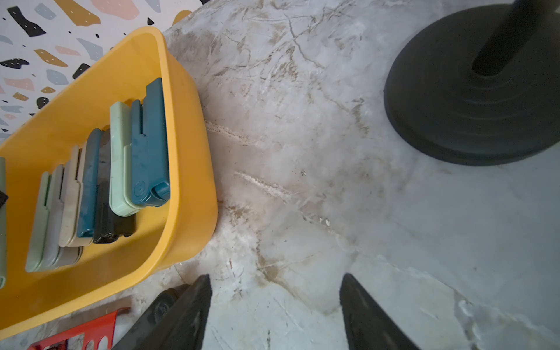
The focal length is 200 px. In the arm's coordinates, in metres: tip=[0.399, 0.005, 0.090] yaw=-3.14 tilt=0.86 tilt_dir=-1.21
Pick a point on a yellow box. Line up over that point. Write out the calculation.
Yellow box: pixel (43, 143)
Where the gripper would land: (310, 270)
Gap right in the image ≈ -0.389 m
Gap up in the image ≈ 0.148 m
Image right, in the arm's axes = (cos(yaw), sin(yaw)) = (cos(-3.14), sin(-3.14)) = (-1.000, -0.002)
Image up, in the arm's axes = (-sin(yaw), cos(yaw)) = (0.002, -1.000)
Move = gap right × image right + gap up × image up = -0.389 × (-1.000, -0.002) + 0.148 × (0.002, -1.000) = (0.389, -0.147) m
New position = tip + move = (0.399, 0.005) + (0.389, -0.147) = (0.788, -0.142) m
Distance to move = √(0.389² + (-0.147)²) = 0.416 m
Lined up to begin with (within 0.02 m)? 0.416 ≥ 0.02, so no
